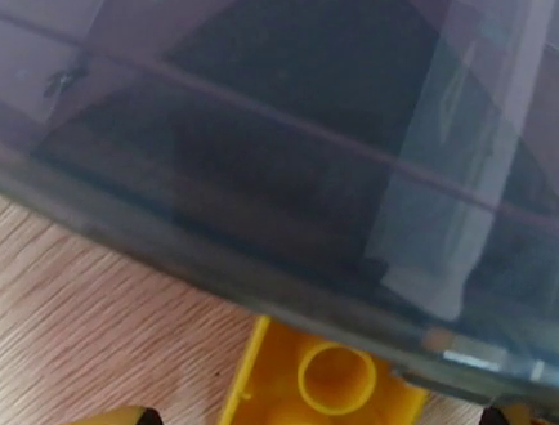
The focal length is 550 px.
- range to the yellow brick @ column 311, row 423: 8.8 centimeters
- depth difference (the surface at column 218, row 350 farther than the surface at column 36, row 128): 5.8 centimeters
- the surface at column 428, row 381 or the surface at column 22, row 294 in front: The surface at column 428, row 381
- the surface at column 218, row 350–the yellow brick @ column 311, row 423 distance: 2.9 centimeters
